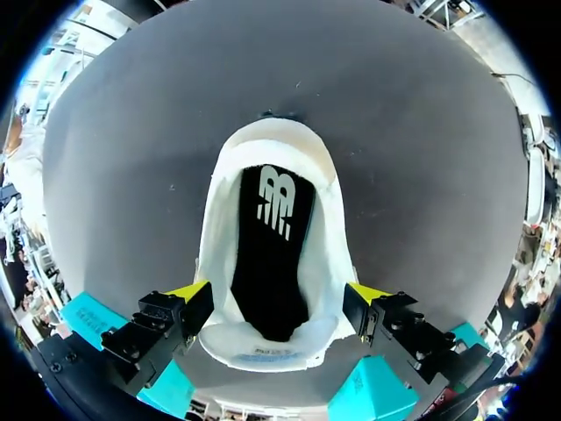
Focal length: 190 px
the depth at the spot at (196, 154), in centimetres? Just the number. 18.3
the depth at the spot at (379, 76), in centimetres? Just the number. 14.8
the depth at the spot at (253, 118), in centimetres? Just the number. 17.1
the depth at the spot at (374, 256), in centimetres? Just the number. 19.8
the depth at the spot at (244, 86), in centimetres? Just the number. 16.3
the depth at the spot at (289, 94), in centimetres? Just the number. 16.3
